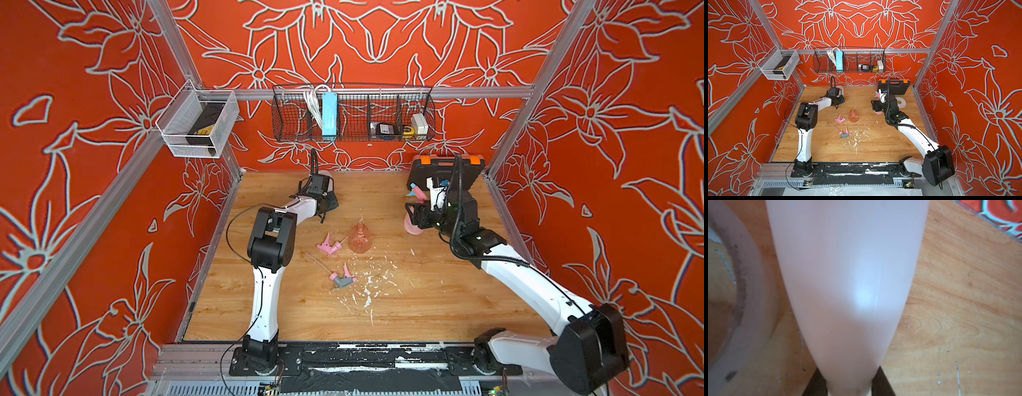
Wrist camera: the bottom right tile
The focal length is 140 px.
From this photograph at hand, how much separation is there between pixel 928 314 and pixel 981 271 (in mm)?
109

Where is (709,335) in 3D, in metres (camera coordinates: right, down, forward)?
(-0.090, 0.020, 0.073)

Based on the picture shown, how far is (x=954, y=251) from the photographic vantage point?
0.583 feet

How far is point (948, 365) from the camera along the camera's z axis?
6.14 inches

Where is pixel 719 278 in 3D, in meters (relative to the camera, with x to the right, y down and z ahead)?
(-0.091, -0.011, 0.077)

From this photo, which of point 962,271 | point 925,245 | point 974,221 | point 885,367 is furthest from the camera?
point 974,221

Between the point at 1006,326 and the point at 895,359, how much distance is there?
0.18 meters

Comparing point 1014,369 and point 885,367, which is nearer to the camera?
point 885,367

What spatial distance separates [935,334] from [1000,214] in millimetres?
236

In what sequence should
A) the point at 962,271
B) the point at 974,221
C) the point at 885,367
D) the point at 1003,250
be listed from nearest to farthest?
the point at 885,367
the point at 962,271
the point at 974,221
the point at 1003,250

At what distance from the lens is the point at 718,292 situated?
0.08m

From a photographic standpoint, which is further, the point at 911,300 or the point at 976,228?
the point at 976,228

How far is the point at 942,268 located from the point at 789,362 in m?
0.17

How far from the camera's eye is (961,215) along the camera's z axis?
190mm

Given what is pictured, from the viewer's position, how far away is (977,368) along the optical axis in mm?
174

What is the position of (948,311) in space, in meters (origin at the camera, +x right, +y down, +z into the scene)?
(0.089, 0.013, 0.163)

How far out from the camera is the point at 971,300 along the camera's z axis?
0.18 meters

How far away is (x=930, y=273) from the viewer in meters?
0.16

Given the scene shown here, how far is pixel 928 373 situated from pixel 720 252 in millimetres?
189

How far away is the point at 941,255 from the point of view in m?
0.17

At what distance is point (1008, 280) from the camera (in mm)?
222

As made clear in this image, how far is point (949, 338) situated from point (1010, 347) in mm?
109

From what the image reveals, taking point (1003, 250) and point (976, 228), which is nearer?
point (976, 228)
